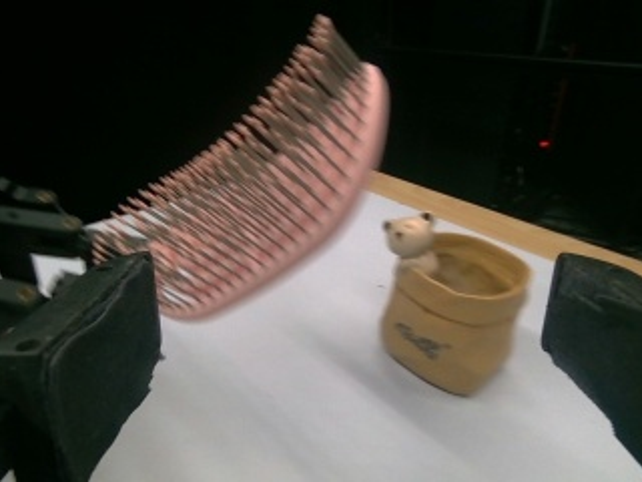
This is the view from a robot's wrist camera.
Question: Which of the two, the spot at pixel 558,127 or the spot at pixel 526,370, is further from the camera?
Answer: The spot at pixel 558,127.

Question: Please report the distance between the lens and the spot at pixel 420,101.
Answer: About 1460 millimetres.

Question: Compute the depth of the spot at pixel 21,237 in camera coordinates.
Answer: About 192 millimetres.

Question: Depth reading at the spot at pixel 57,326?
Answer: About 63 millimetres.

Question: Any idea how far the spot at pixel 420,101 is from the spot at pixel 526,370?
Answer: About 1310 millimetres.

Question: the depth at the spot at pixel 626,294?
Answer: About 73 millimetres.

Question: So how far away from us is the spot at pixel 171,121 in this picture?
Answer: About 1133 millimetres.

